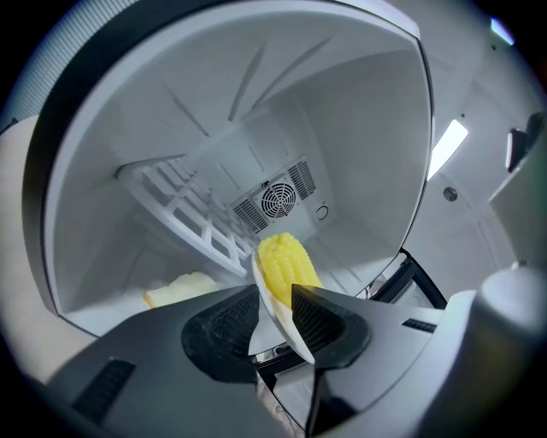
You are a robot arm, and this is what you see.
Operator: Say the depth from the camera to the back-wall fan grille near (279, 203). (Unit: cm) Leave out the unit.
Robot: 27
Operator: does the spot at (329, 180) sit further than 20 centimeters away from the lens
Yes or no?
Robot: yes
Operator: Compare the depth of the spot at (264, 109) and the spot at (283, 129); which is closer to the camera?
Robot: spot at (264, 109)
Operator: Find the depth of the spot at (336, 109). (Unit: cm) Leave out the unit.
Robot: 14
